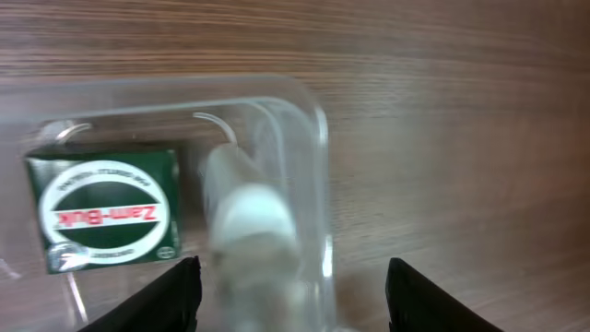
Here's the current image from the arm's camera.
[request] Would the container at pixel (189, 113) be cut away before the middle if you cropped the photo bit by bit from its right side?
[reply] no
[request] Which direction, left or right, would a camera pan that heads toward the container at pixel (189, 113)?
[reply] left
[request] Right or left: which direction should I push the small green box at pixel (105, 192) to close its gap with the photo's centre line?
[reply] right
